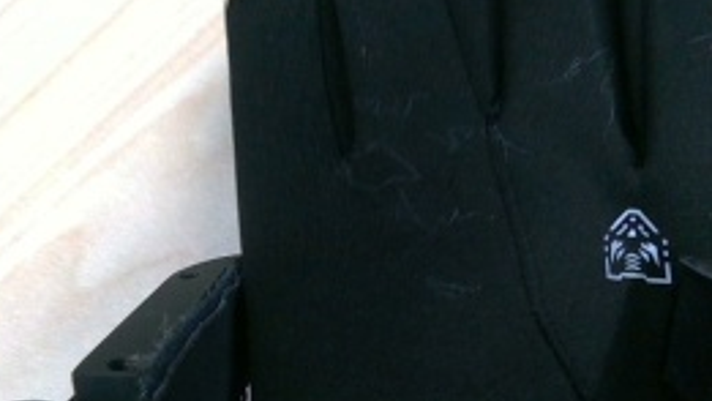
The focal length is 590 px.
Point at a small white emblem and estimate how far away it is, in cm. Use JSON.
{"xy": [636, 249], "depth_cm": 9.8}
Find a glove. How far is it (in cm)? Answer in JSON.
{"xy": [500, 140], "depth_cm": 10.2}
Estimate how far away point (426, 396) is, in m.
0.091
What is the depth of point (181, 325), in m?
0.074
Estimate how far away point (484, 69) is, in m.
0.110
